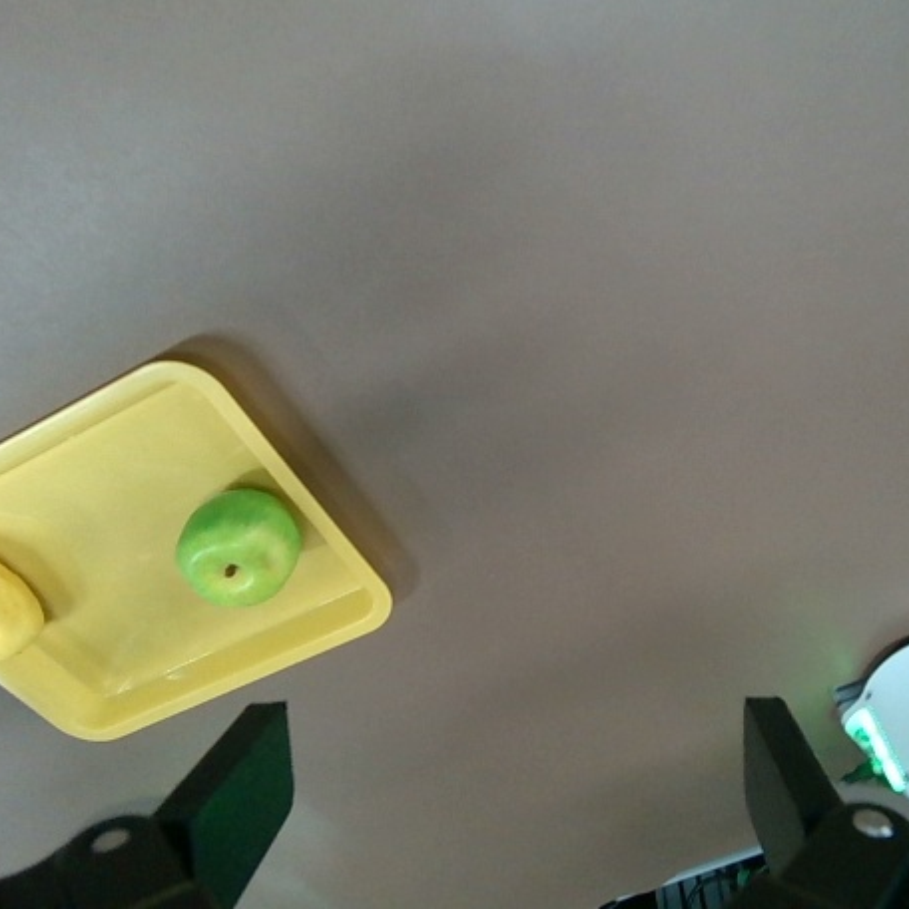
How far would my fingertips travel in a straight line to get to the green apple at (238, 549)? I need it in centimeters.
41.4 centimeters

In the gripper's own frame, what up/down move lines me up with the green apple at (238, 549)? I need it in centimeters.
5.9 centimeters down

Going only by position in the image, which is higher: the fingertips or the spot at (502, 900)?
the fingertips

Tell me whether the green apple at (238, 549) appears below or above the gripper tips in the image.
above

